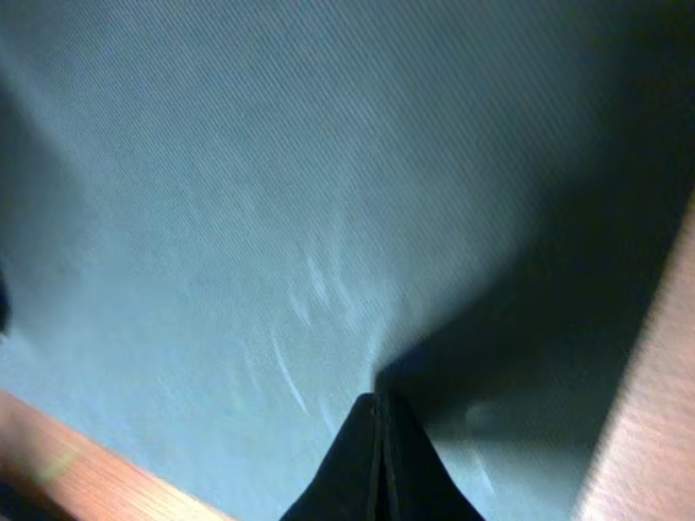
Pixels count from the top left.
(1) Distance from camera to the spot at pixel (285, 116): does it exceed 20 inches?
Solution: No.
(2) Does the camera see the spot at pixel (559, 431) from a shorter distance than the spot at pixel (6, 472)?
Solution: Yes.
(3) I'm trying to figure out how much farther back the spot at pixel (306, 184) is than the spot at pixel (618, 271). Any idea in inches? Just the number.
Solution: 0.9
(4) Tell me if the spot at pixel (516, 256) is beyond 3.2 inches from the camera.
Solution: Yes.
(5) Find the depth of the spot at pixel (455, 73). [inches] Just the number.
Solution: 5.3
